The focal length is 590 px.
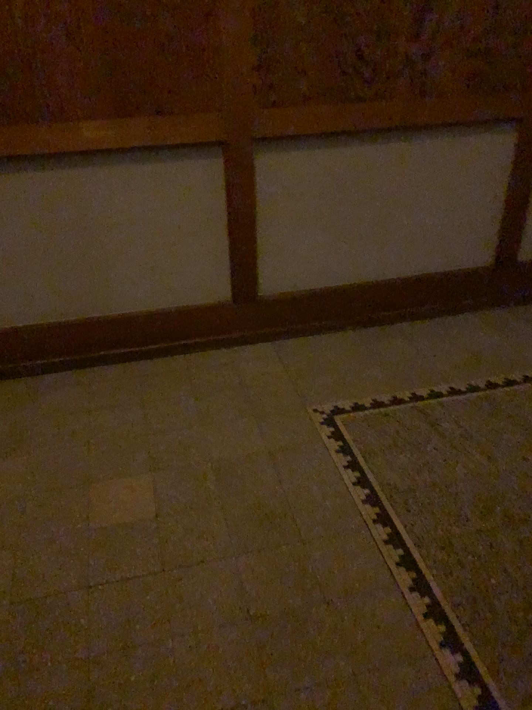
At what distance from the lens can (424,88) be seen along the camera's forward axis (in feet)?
7.48

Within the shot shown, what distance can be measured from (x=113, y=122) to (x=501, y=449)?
1.76 m

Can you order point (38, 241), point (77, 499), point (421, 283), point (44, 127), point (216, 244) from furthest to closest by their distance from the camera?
point (421, 283) > point (216, 244) > point (38, 241) > point (44, 127) > point (77, 499)

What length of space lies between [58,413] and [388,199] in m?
1.60

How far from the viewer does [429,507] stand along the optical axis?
180cm

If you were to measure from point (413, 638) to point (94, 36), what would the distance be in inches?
79.4

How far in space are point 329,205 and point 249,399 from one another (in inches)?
34.5

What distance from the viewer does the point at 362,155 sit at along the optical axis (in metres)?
2.38

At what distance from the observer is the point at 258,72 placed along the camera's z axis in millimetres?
2105

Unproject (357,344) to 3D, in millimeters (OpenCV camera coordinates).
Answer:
(416, -15, 2652)

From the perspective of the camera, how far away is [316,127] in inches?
89.0

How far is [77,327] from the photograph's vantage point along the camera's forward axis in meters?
2.45

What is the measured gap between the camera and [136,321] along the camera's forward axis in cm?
251

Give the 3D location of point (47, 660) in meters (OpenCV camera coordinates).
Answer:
(-0.52, 0.75, 1.41)

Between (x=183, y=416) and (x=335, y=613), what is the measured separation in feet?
3.13

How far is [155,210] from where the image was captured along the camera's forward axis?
7.55 ft

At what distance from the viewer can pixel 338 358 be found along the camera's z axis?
2.55 meters

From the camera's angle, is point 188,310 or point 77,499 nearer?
point 77,499

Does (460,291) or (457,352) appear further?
(460,291)

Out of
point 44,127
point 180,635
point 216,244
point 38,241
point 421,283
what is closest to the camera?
point 180,635

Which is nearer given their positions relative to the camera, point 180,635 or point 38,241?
point 180,635

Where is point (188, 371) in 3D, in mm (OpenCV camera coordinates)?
(-320, 102, 2471)

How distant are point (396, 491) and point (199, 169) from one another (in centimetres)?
137
